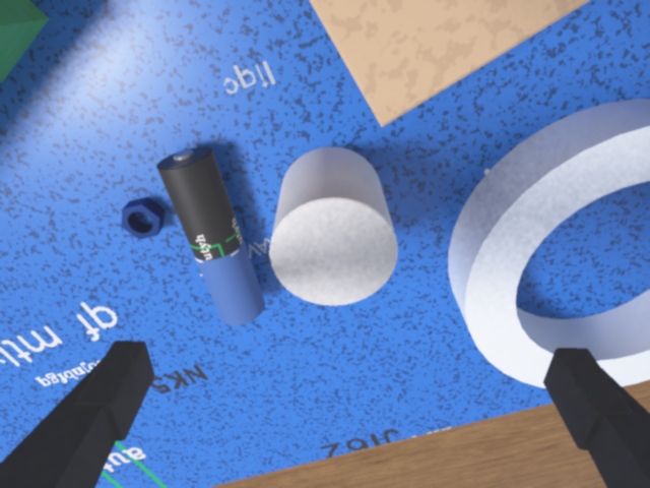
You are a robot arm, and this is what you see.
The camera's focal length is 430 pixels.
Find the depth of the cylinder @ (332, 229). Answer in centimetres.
11.6 centimetres
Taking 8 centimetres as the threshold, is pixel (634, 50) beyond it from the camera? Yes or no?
Yes
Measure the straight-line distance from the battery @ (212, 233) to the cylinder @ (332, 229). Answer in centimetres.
4.8 centimetres
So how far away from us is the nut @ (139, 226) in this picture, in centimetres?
15.8 centimetres
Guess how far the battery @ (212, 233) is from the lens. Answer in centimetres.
14.3 centimetres
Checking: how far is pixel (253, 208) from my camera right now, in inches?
6.2 inches
